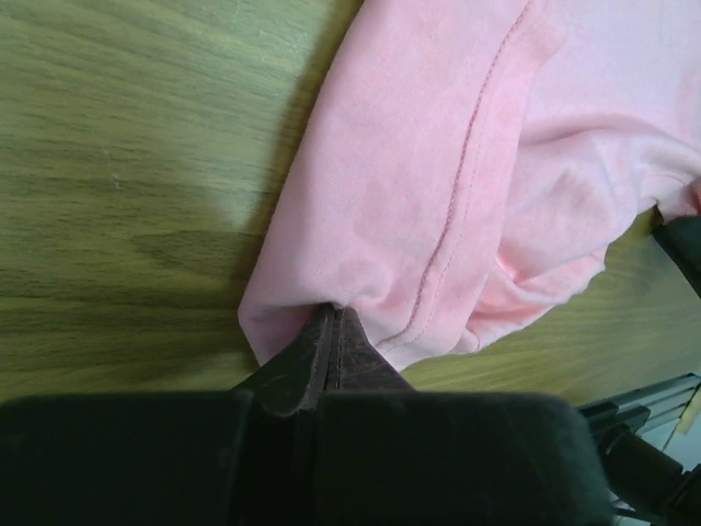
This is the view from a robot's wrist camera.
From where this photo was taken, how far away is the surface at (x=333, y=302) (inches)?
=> About 5.5 in.
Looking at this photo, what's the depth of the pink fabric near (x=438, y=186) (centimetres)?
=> About 14.6 cm.
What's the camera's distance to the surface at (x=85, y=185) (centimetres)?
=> About 10.1 cm.
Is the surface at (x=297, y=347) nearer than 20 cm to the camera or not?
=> Yes.
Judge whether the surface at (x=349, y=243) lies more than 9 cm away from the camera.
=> Yes.
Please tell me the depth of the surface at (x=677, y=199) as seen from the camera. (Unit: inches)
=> About 11.0 in.
